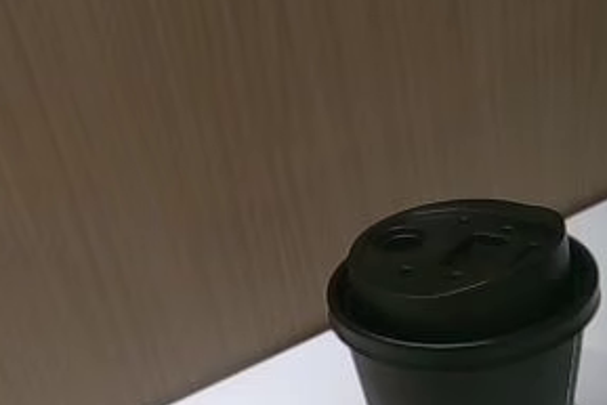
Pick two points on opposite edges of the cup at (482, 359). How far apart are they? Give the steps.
Actual span ≈ 7.2 cm
Opposite edges: (353, 359), (578, 359)
Span in pixels = 578 - 353 = 225 px
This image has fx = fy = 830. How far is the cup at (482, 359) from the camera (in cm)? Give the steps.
Distance from the camera = focal length · actual span / span in pixels = 830 · 7.2 / 225 = 26.6 cm
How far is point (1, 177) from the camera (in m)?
0.34
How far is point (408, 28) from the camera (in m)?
0.40
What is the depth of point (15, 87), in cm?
33.2
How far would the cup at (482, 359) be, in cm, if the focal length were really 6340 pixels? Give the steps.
Distance from the camera = focal length · actual span / span in pixels = 6340 · 7.2 / 225 = 202.9 cm
